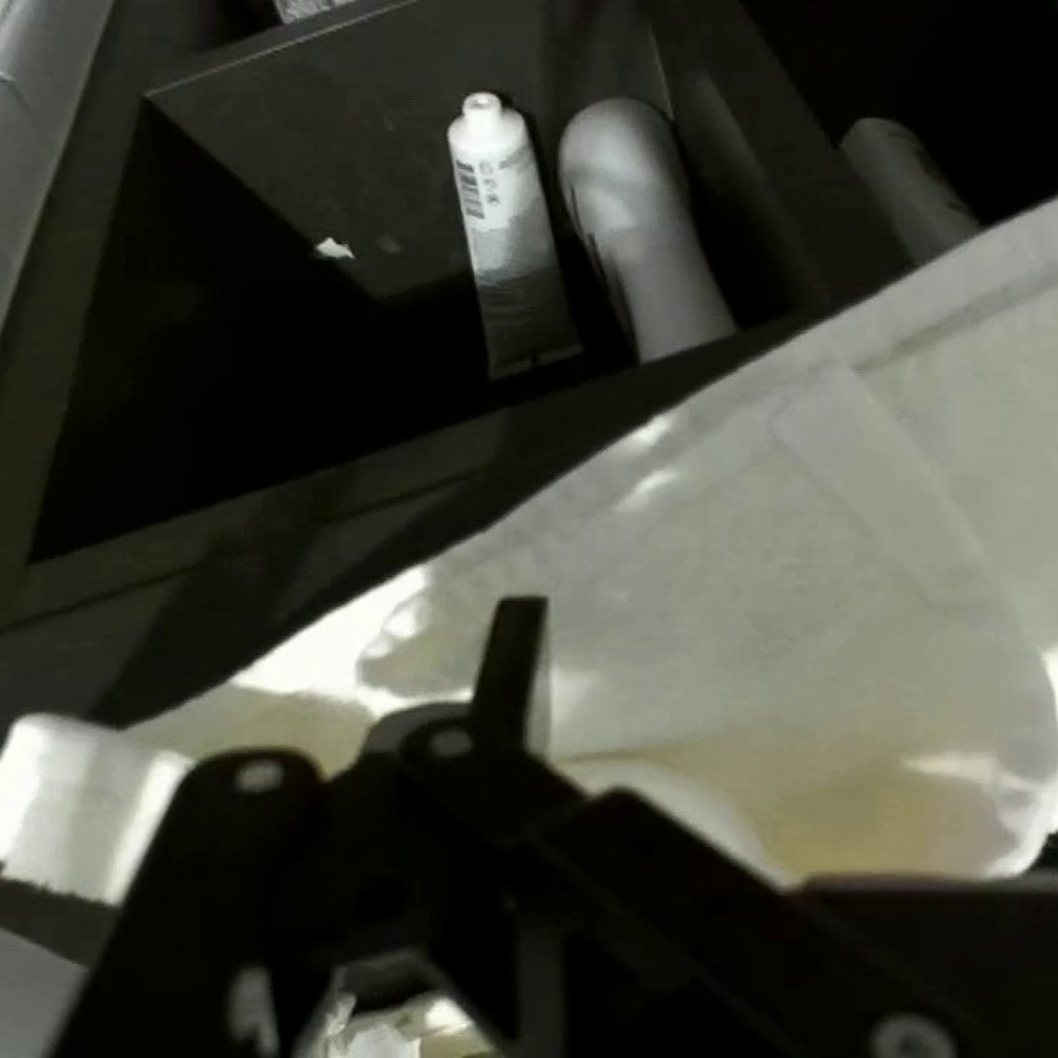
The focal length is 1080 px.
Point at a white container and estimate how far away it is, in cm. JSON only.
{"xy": [488, 137], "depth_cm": 41.0}
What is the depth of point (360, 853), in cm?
11.0
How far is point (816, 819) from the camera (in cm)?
19.3
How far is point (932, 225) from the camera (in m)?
0.410
